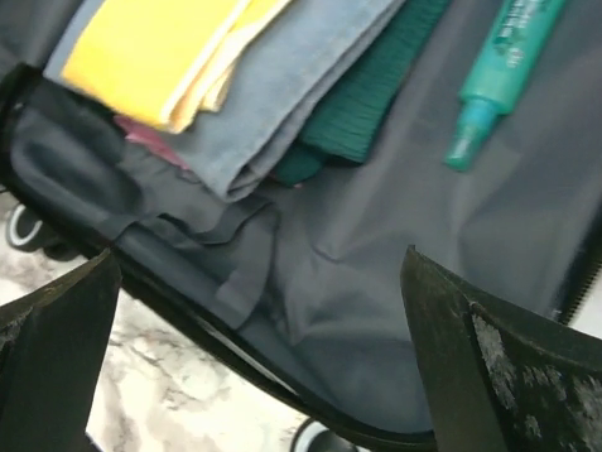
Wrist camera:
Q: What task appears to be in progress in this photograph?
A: Packing or unpacking a suitcase
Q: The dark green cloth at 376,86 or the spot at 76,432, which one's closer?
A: spot at 76,432
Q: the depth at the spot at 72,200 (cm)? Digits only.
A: 33.6
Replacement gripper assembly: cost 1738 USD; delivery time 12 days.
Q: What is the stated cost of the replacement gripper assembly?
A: 1738 USD
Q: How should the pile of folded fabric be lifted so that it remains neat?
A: Support it from beneath, keeping it level
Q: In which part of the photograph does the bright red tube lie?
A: The tube is teal, not red; it lies at the upper right
